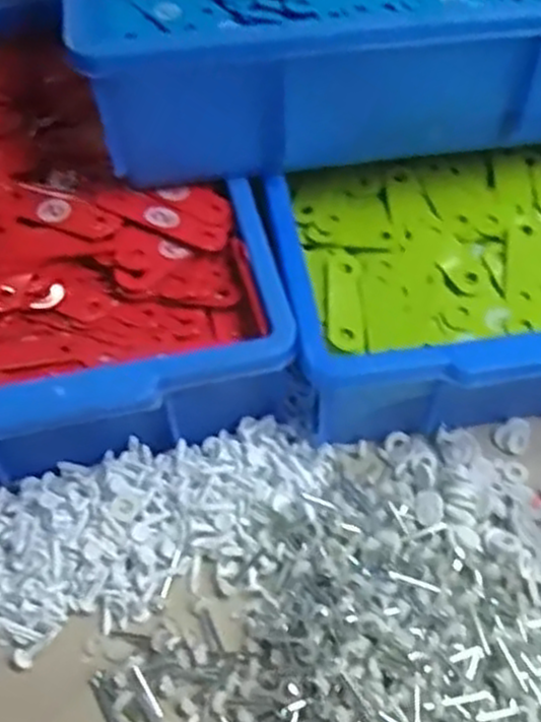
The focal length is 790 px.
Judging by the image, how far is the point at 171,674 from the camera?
404mm

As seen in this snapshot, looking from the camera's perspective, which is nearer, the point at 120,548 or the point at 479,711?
the point at 479,711

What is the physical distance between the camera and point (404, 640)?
38.1 centimetres

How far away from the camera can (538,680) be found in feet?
1.255

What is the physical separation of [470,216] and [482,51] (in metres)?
0.120

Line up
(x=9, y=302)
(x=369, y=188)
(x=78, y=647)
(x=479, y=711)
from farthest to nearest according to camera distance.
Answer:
(x=369, y=188), (x=9, y=302), (x=78, y=647), (x=479, y=711)

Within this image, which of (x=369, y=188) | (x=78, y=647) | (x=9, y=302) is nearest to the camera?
(x=78, y=647)

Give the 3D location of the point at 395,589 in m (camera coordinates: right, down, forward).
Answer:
(0.064, 0.117, 0.394)

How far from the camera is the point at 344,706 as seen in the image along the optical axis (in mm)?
370

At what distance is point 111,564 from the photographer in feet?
1.421

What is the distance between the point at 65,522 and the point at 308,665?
15.4 cm

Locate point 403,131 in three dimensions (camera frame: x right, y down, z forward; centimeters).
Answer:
(8.1, -13.9, 47.8)

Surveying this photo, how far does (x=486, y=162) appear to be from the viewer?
0.551 m

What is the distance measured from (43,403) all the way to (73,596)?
0.358 ft

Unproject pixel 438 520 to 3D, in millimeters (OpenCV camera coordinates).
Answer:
(94, 89, 432)

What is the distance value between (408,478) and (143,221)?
0.218 meters

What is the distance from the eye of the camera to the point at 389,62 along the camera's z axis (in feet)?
1.422

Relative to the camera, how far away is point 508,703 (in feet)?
1.243

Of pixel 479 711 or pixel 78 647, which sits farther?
pixel 78 647

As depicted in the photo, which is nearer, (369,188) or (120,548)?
(120,548)

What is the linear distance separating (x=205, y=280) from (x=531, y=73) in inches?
8.81

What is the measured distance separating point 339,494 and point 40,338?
19.0cm

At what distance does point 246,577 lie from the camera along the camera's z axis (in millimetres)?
432
